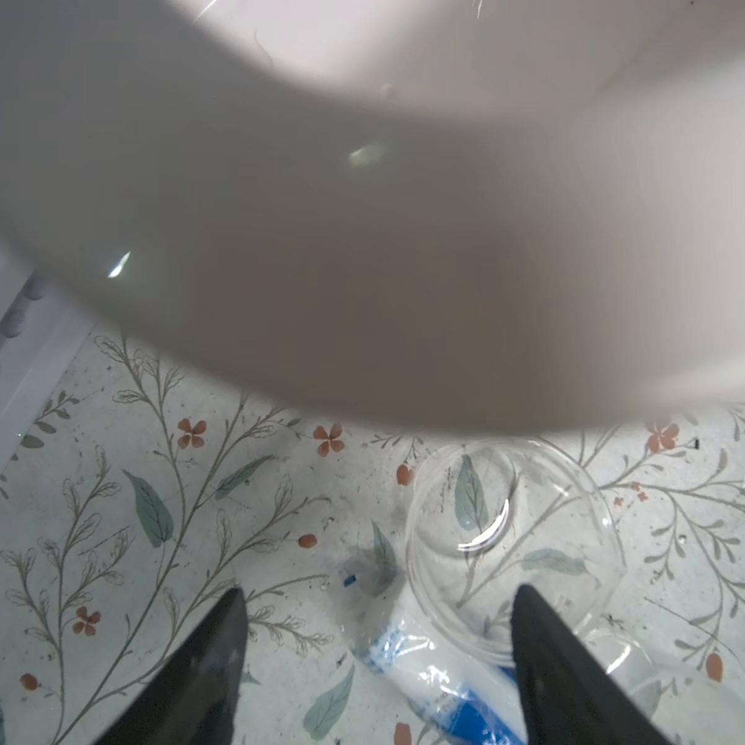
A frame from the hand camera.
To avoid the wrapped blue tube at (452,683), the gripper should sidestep left.
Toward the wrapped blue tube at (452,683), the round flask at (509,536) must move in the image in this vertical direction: down.
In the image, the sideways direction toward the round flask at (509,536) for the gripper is right.
